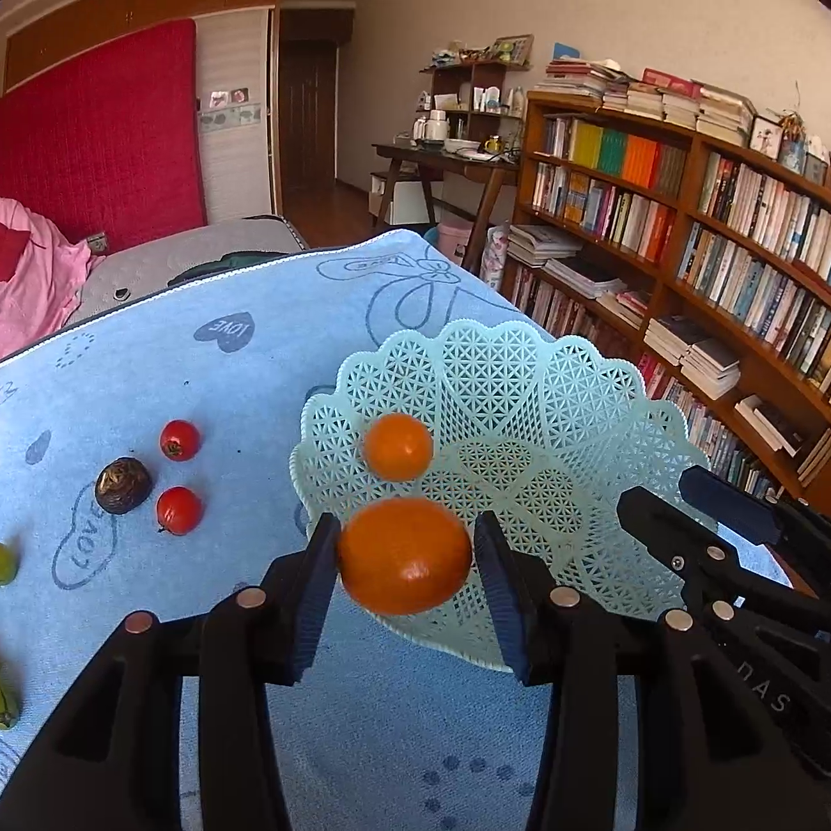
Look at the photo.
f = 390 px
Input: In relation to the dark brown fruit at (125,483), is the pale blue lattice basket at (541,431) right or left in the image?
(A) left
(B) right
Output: B
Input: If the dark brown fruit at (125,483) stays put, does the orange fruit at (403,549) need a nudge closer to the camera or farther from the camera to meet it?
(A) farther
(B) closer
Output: A
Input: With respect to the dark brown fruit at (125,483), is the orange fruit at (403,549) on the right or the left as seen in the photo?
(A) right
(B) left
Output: A
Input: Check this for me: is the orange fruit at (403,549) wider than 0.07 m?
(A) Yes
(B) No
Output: B
